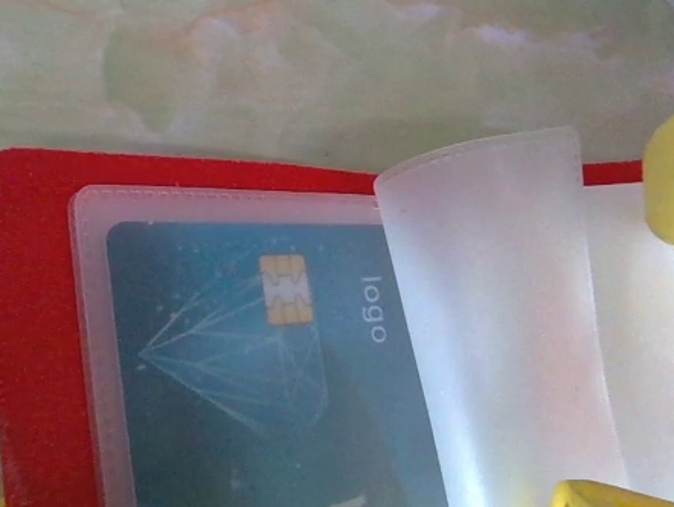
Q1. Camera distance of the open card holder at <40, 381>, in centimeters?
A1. 7.7 cm

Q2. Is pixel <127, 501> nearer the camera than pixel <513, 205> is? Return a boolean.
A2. true

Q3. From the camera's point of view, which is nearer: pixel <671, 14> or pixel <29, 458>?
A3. pixel <29, 458>

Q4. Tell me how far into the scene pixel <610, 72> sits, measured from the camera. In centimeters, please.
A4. 15.4 cm

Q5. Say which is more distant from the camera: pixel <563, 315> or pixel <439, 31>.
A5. pixel <439, 31>

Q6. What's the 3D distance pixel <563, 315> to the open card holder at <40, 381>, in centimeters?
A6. 8.6 cm

